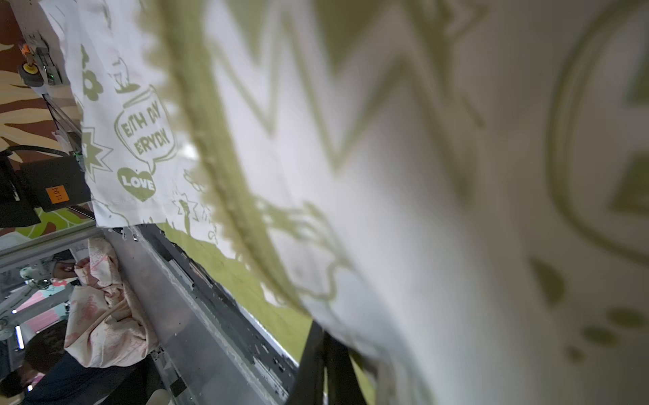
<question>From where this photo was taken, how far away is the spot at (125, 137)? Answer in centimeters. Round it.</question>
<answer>Around 14 cm.</answer>
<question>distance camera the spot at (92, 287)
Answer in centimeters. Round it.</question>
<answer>Around 54 cm.</answer>
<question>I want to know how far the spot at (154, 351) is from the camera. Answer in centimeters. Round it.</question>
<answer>Around 57 cm.</answer>
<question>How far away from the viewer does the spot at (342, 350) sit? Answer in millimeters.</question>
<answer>Around 74 mm.</answer>
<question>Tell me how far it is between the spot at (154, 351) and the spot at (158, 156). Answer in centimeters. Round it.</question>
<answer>Around 67 cm.</answer>
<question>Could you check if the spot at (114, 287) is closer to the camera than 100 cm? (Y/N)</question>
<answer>Y.</answer>
